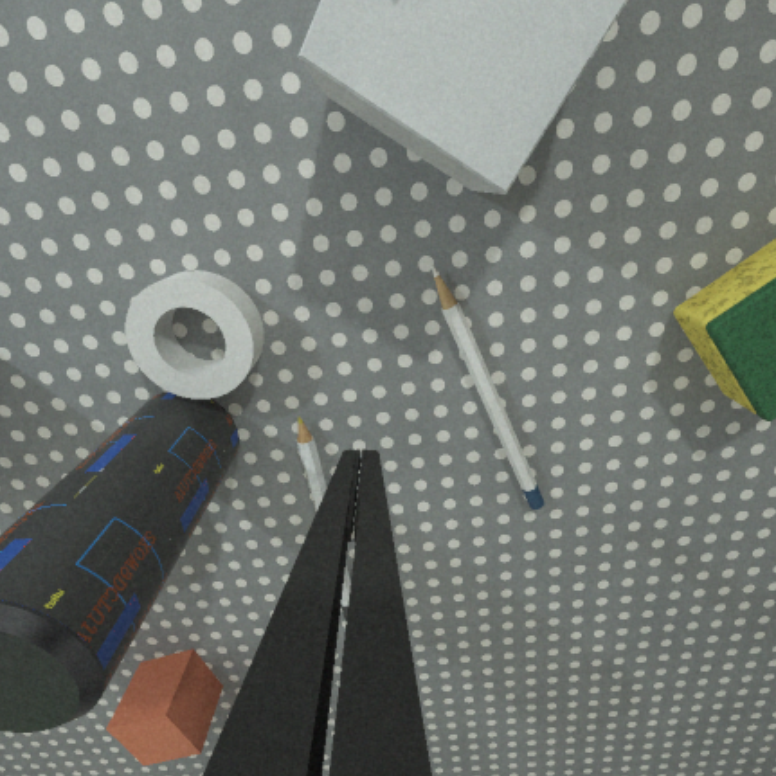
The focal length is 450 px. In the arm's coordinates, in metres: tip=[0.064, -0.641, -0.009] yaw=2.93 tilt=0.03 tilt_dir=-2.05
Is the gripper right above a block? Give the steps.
Block: pixel (166, 708)
Where the gripper would land: (370, 366)
Offset right in the image ≈ -0.127 m
Offset up in the image ≈ -0.214 m
Image right, in the arm's axes = (cos(yaw), sin(yaw)) = (cos(2.93), sin(2.93)) = (-0.978, 0.210)
Image up, in the arm's axes = (-sin(yaw), cos(yaw)) = (-0.210, -0.978)
Move = offset right * image right + offset up * image up = -0.127 * (-0.978, 0.210) + (-0.214) * (-0.210, -0.978) = (0.169, 0.183) m
Target = tip + move = (0.064, -0.641) + (0.169, 0.183) = (0.233, -0.458) m
Distance to move = sqrt(0.169^2 + 0.183^2) = 0.249 m
Lined up (within 0.02 m)? 0.249 >= 0.02, so no
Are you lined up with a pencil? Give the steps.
Pencil: pixel (488, 393)
Where the gripper would land: (370, 366)
Offset right in the image ≈ 0.059 m
Offset up in the image ≈ -0.011 m
Image right, in the arm's axes = (cos(yaw), sin(yaw)) = (cos(2.93), sin(2.93)) = (-0.978, 0.210)
Image up, in the arm's axes = (-sin(yaw), cos(yaw)) = (-0.210, -0.978)
Move = offset right * image right + offset up * image up = 0.059 * (-0.978, 0.210) + (-0.011) * (-0.210, -0.978) = (-0.055, 0.023) m
Target = tip + move = (0.064, -0.641) + (-0.055, 0.023) = (0.009, -0.618) m
Distance to move = sqrt((-0.055)^2 + 0.023^2) = 0.060 m
Lined up (within 0.02 m)? 0.060 >= 0.02, so no
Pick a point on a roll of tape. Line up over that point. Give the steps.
Roll of tape: pixel (171, 355)
Where the gripper would land: (370, 366)
Offset right in the image ≈ -0.093 m
Offset up in the image ≈ 0.009 m
Image right, in the arm's axes = (cos(yaw), sin(yaw)) = (cos(2.93), sin(2.93)) = (-0.978, 0.210)
Image up, in the arm's axes = (-sin(yaw), cos(yaw)) = (-0.210, -0.978)
Move = offset right * image right + offset up * image up = -0.093 * (-0.978, 0.210) + 0.009 * (-0.210, -0.978) = (0.089, -0.028) m
Target = tip + move = (0.064, -0.641) + (0.089, -0.028) = (0.153, -0.669) m
Distance to move = sqrt(0.089^2 + (-0.028)^2) = 0.093 m
Lined up before moving (within 0.02 m)? 0.093 >= 0.02, so no
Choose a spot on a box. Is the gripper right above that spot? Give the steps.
Box: pixel (465, 49)
Where the gripper would land: (370, 366)
Offset right in the image ≈ 0.028 m
Offset up in the image ≈ 0.117 m
Image right, in the arm's axes = (cos(yaw), sin(yaw)) = (cos(2.93), sin(2.93)) = (-0.978, 0.210)
Image up, in the arm's axes = (-sin(yaw), cos(yaw)) = (-0.210, -0.978)
Move = offset right * image right + offset up * image up = 0.028 * (-0.978, 0.210) + 0.117 * (-0.210, -0.978) = (-0.052, -0.109) m
Target = tip + move = (0.064, -0.641) + (-0.052, -0.109) = (0.012, -0.750) m
Distance to move = sqrt((-0.052)^2 + (-0.109)^2) = 0.121 m
Lined up (within 0.02 m)? 0.121 >= 0.02, so no
